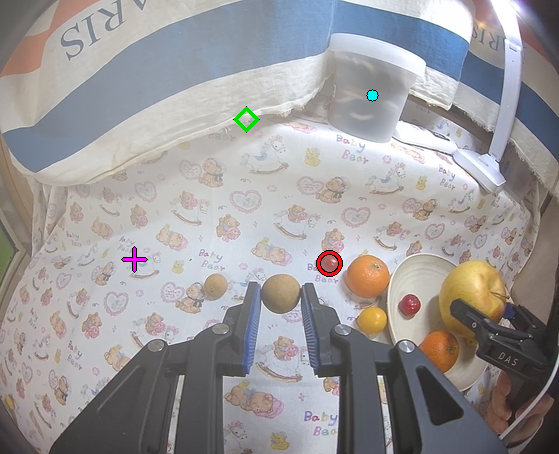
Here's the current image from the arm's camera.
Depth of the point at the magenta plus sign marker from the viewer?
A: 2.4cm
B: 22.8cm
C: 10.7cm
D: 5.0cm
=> B
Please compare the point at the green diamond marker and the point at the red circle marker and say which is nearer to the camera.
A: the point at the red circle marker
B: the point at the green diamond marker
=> B
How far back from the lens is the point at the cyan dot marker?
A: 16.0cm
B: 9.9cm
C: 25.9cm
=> A
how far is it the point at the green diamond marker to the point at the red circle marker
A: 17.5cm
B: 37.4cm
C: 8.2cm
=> A
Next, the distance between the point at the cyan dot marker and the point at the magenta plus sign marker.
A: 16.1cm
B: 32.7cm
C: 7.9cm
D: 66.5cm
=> B
